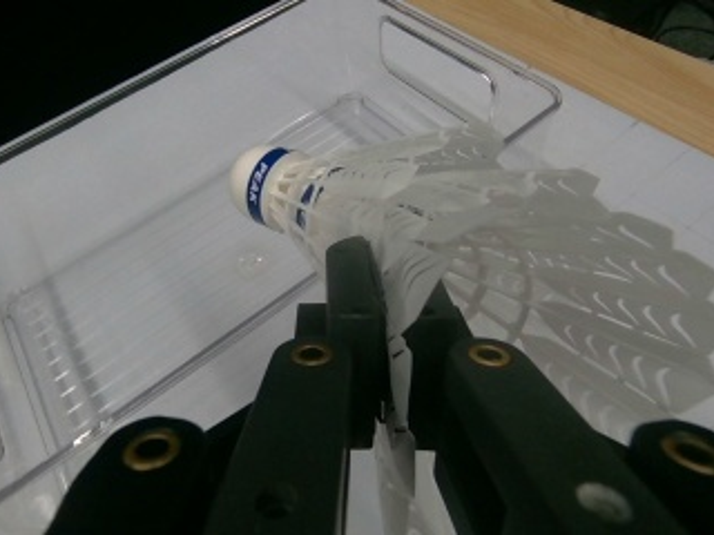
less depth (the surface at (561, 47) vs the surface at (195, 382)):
surface at (195, 382)
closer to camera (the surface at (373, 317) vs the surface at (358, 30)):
surface at (373, 317)
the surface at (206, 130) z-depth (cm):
33.0
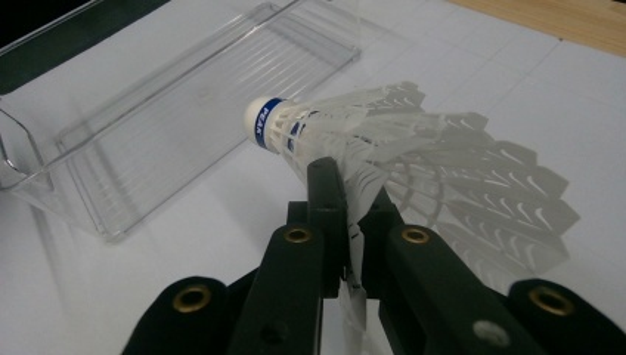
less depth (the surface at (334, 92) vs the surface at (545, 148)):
surface at (545, 148)
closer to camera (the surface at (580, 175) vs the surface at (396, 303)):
surface at (396, 303)
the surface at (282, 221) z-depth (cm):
20.9
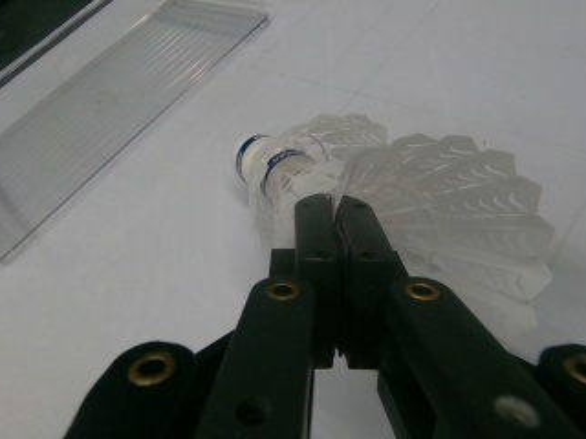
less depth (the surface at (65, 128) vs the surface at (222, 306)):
surface at (222, 306)
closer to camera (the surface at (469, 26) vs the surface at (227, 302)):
surface at (227, 302)
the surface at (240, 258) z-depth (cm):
18.1
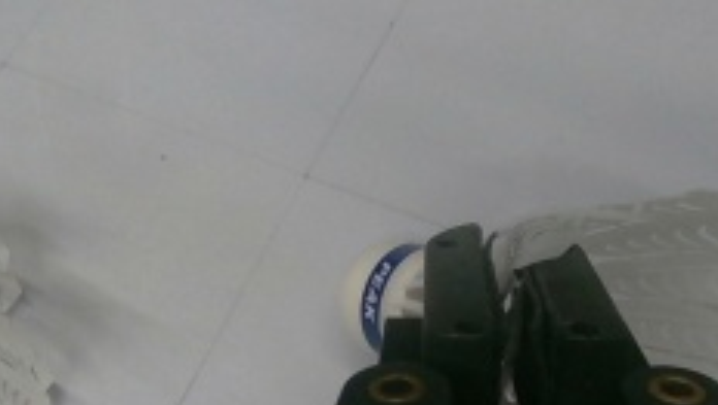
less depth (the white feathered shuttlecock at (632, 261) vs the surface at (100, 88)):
white feathered shuttlecock at (632, 261)
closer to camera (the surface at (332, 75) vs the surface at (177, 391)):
surface at (177, 391)
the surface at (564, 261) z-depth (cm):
9.8
